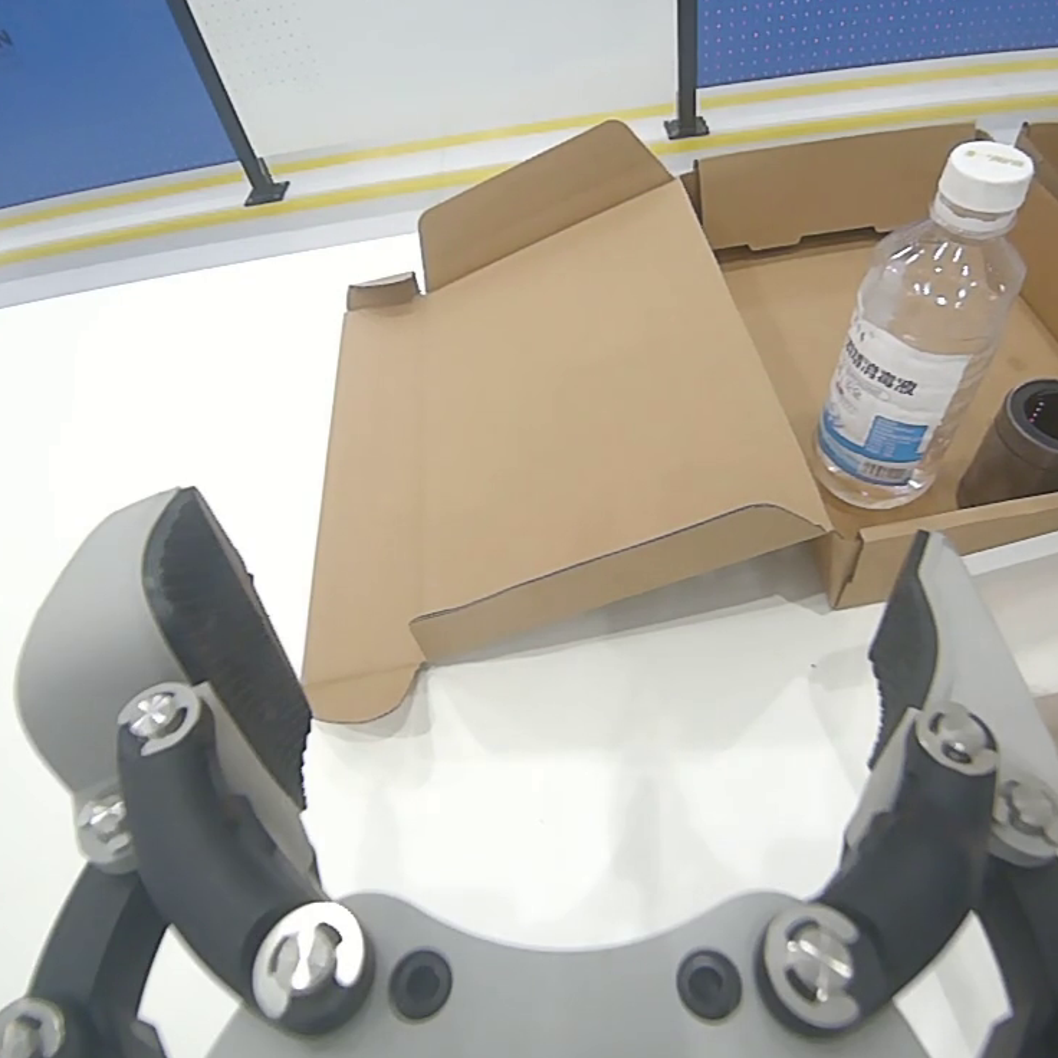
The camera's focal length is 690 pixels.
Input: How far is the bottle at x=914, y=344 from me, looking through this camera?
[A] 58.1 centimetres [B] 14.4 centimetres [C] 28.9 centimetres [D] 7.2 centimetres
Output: [C]
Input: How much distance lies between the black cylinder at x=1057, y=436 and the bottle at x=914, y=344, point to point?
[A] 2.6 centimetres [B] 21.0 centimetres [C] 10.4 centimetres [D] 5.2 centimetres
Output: [C]
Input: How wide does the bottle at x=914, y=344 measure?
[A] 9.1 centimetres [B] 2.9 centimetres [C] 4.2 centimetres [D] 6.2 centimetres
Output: [D]
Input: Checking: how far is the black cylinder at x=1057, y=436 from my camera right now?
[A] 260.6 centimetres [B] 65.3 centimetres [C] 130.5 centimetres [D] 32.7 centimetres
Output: [D]
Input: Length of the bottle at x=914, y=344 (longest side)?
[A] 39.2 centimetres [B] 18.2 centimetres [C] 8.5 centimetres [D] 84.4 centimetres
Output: [B]
